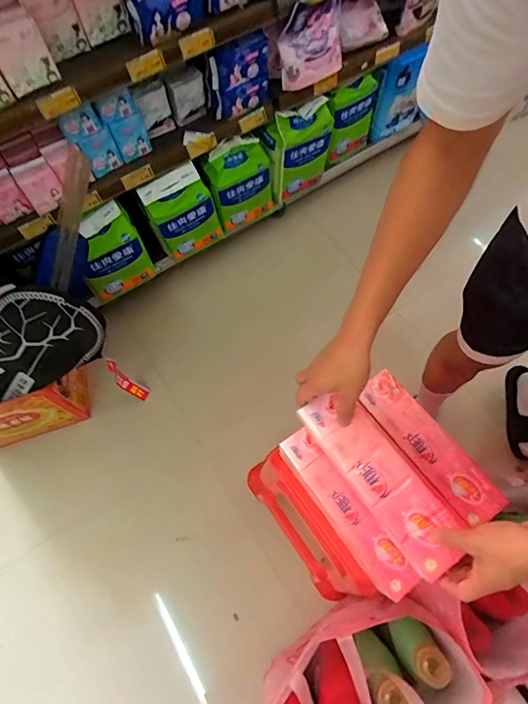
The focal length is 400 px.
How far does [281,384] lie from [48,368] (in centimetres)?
77.9

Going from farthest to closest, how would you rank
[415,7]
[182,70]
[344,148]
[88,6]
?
[344,148] → [415,7] → [182,70] → [88,6]

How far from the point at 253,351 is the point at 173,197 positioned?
585 millimetres

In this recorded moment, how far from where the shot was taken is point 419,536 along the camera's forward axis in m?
0.495

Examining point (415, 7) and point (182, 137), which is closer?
point (182, 137)

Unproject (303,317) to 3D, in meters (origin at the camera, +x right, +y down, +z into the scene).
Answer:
(0.148, -0.129, 1.494)

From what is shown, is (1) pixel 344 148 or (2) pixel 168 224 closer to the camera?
(2) pixel 168 224

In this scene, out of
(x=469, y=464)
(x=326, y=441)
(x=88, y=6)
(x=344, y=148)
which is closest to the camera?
(x=326, y=441)

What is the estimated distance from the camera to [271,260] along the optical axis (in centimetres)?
145.4

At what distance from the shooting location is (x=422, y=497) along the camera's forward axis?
513 millimetres

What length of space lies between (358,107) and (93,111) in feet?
2.759

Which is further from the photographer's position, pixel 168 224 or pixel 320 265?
pixel 320 265

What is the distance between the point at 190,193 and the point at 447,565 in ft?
3.471

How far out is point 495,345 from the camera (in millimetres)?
692

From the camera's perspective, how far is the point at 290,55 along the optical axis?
3.506ft

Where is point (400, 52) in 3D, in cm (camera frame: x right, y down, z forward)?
(42.6, -93.8, 125.1)

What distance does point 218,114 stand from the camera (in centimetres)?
109.2

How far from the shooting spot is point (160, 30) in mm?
851

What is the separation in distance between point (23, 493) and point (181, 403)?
0.509m

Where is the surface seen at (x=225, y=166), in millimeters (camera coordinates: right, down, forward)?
(-112, -544, 1169)

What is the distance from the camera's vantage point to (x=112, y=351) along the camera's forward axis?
1.216 meters

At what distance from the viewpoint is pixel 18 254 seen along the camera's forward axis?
1097 mm

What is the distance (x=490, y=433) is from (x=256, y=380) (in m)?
0.757
